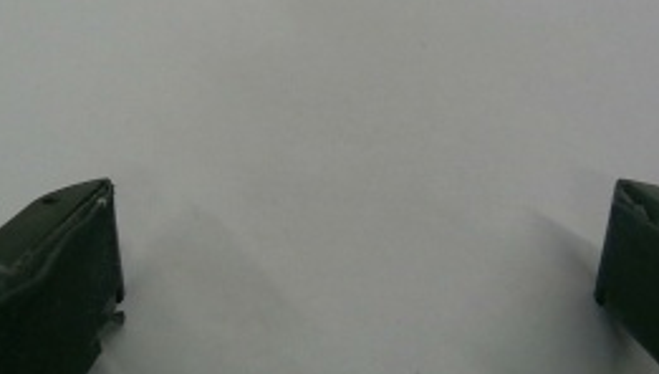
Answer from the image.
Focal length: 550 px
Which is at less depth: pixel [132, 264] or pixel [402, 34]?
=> Pixel [132, 264]
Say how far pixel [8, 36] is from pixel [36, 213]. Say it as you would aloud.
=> Seventy-four millimetres
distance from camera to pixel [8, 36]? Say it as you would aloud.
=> One hundred twenty-six millimetres
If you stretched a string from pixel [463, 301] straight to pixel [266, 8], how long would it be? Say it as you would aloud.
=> Eighty-one millimetres
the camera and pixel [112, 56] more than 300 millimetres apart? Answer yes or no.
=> No
